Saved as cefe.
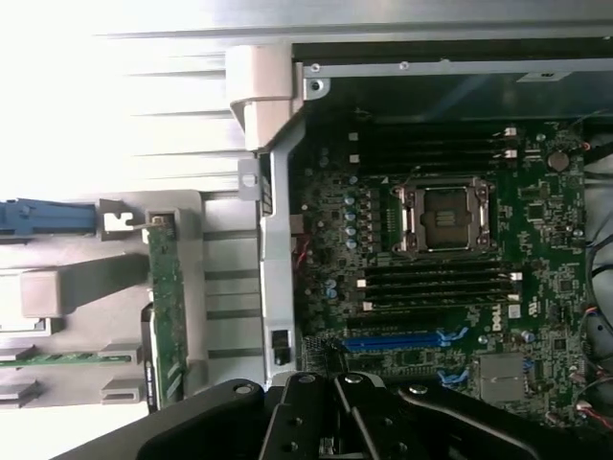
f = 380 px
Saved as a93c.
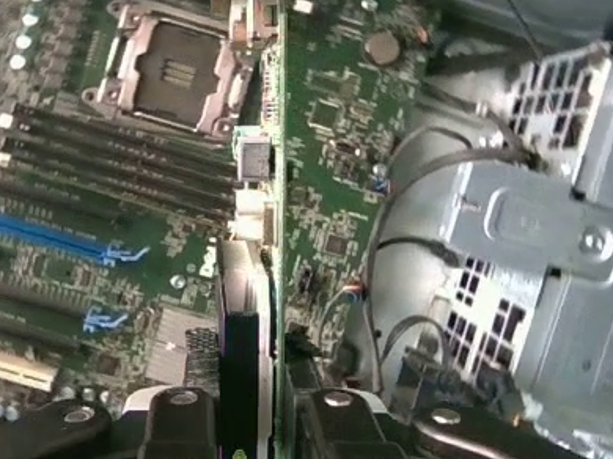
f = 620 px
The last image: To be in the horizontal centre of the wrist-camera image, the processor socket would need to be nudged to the right.
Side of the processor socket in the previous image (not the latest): right.
